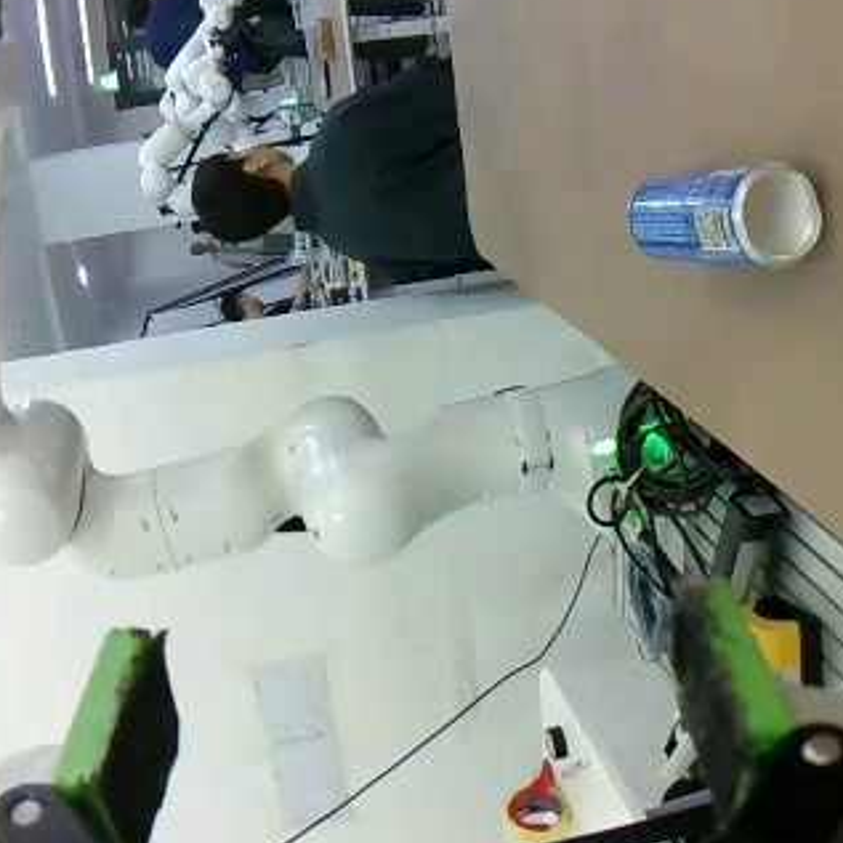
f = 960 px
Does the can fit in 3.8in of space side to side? Yes
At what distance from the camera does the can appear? Around 18.3in.
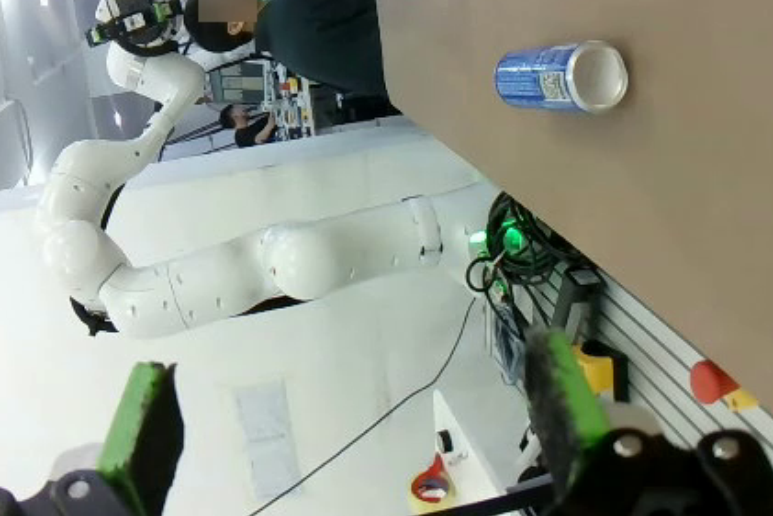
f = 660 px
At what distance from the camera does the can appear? Around 18.2in.
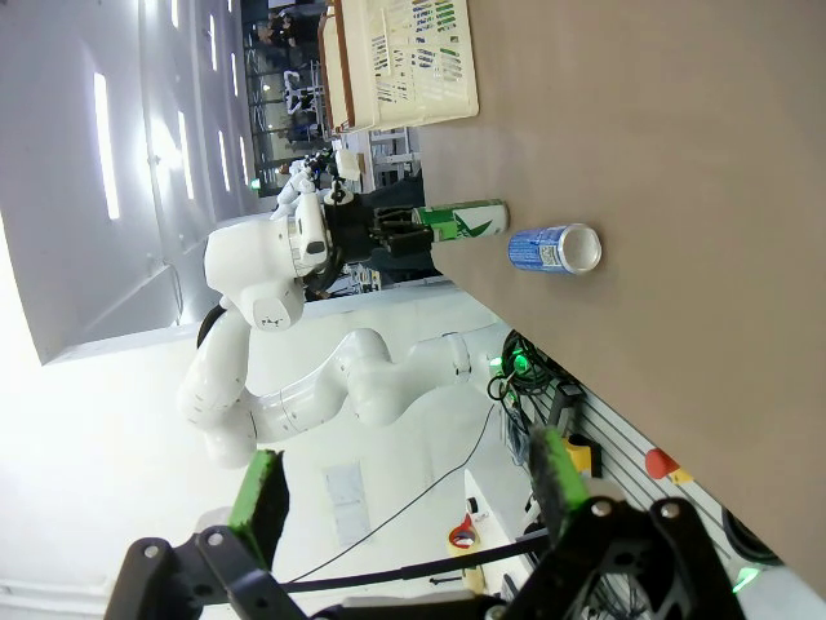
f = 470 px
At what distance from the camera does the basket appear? Around 24.3in.
